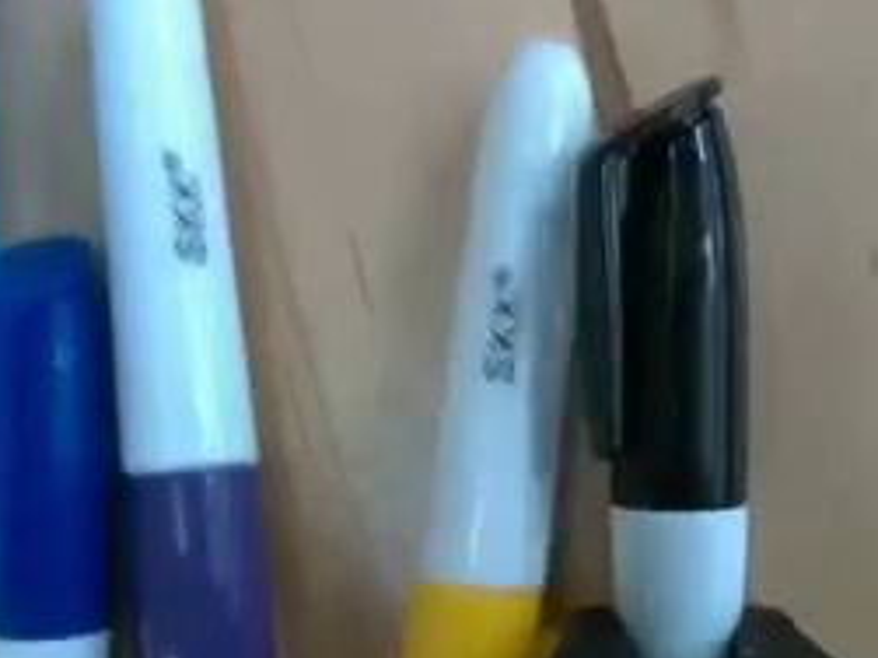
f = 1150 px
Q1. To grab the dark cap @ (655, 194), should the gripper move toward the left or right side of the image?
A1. right

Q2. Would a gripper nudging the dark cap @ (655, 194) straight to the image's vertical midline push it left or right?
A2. left

